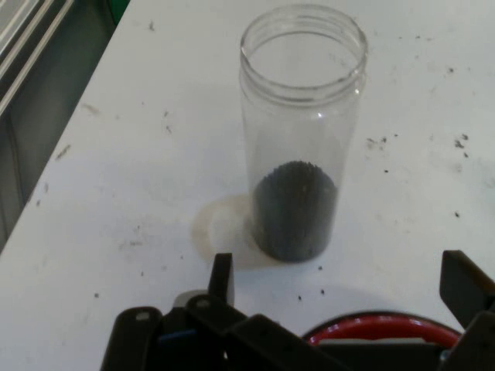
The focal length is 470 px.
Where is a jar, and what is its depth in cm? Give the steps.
Pixel: (305, 52)
Edge pixels: (244, 131), (351, 134)
Size in the image = sqrt((351 - 244)^2 + (134 - 131)^2) = 107 px
Real size ≈ 5.8 cm
Distance = focal length * real size / size in the image = 470 * 5.8 / 107 = 25.5 cm
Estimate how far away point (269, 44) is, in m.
0.250
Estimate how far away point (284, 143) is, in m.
0.241
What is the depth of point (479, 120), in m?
0.425
